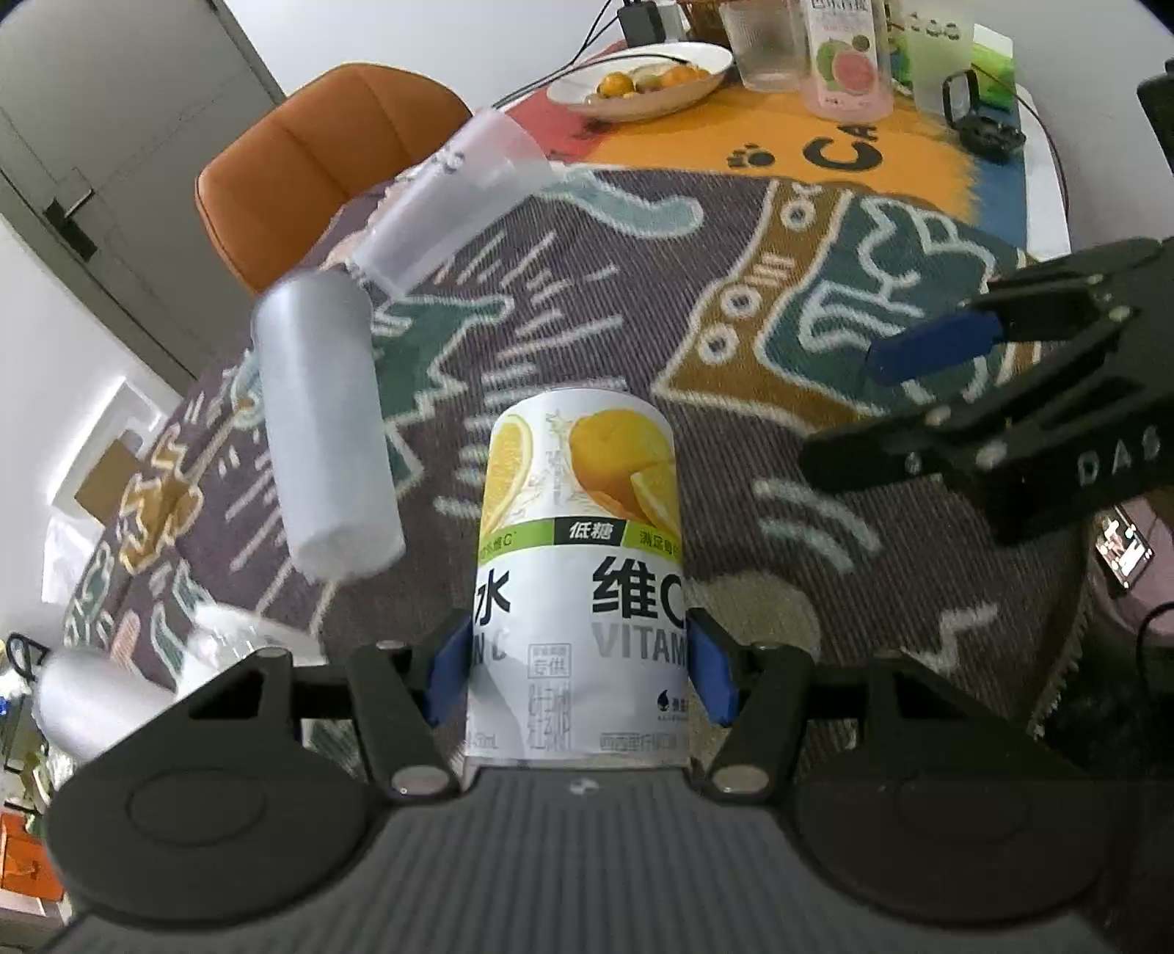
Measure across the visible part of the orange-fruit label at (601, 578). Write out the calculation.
Actual size ≈ 5.1 cm
Edge pixels: (476, 576), (681, 580)
Size in the image = √((681 − 476)² + (580 − 576)²) = 205 px
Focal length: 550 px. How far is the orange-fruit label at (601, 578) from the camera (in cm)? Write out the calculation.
Distance from the camera = focal length × actual size / size in the image = 550 × 5.1 / 205 = 13.7 cm
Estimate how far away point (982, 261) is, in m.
0.221
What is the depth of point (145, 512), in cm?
35.9
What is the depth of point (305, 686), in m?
0.086
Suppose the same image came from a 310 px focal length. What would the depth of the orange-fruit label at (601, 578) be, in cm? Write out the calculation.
Distance from the camera = focal length × actual size / size in the image = 310 × 5.1 / 205 = 7.7 cm
